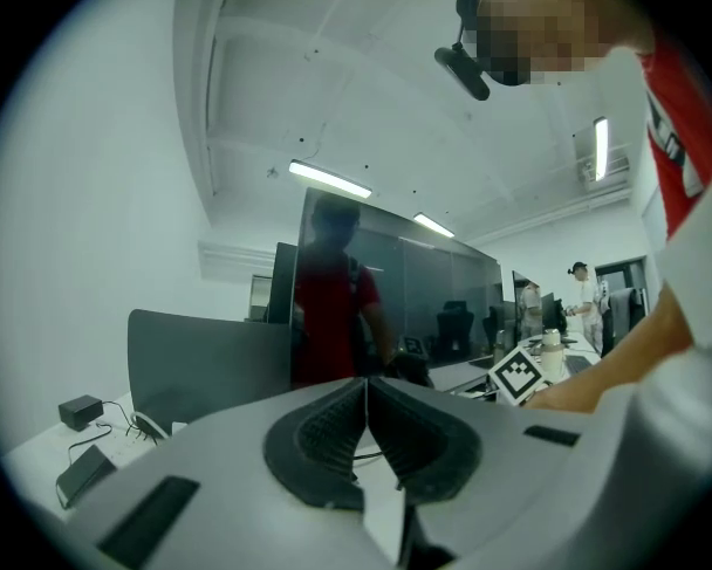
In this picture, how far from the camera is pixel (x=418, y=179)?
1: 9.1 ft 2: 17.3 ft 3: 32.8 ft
1

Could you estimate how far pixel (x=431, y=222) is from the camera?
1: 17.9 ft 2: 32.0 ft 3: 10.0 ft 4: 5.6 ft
3

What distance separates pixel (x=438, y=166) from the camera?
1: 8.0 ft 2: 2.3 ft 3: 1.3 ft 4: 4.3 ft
1

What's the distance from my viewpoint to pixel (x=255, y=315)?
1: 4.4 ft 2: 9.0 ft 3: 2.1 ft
2

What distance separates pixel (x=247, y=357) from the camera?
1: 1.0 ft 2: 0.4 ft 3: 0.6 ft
1

